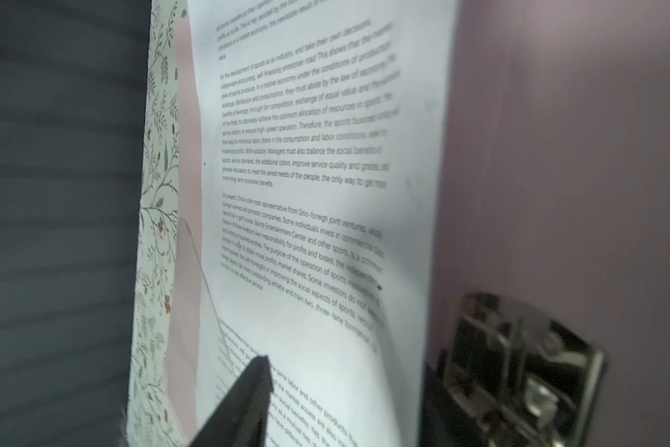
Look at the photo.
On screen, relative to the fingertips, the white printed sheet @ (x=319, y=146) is higher.
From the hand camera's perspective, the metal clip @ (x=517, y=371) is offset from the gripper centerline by 1.2 centimetres up.
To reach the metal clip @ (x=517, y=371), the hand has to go right.
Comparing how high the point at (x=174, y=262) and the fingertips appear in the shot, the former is higher.
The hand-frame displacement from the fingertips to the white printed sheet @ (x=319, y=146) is 0.7 centimetres left, 4.7 centimetres up and 6.5 centimetres forward.
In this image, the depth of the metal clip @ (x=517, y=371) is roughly 8.1 centimetres.
